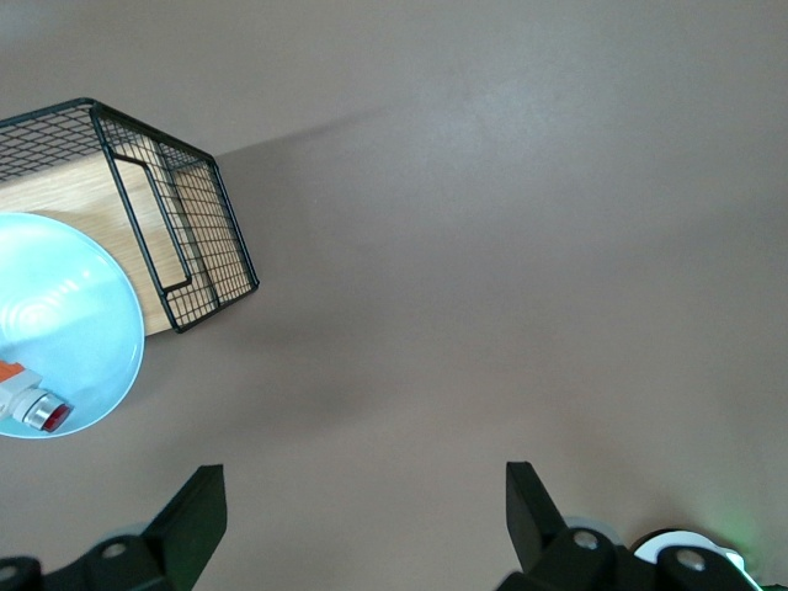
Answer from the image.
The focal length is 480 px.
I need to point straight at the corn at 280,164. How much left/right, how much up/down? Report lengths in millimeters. not in frame
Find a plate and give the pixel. 56,314
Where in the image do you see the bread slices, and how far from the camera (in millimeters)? bread slices not visible
